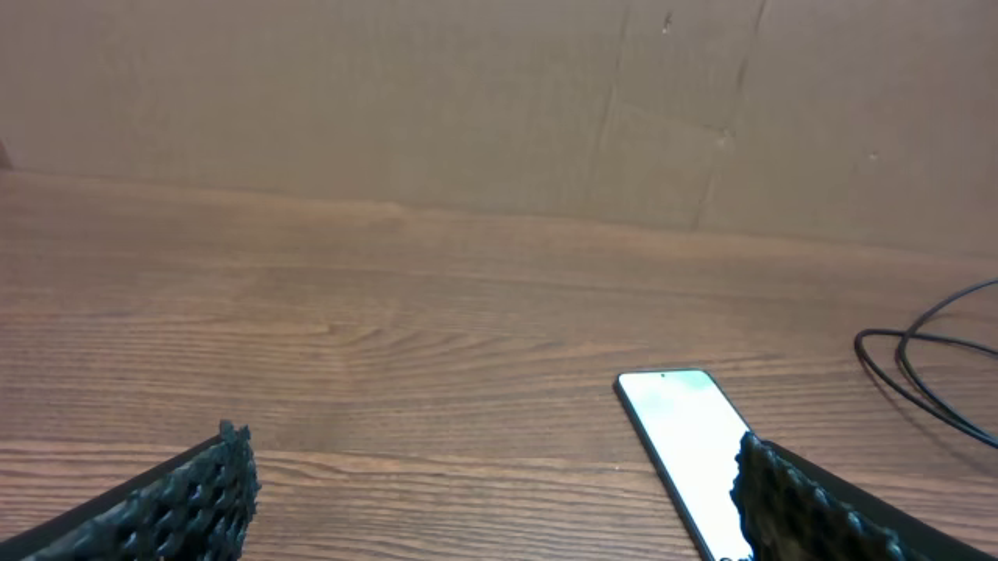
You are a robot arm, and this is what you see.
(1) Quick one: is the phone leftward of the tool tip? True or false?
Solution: False
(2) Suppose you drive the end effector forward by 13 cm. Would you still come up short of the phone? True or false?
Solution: True
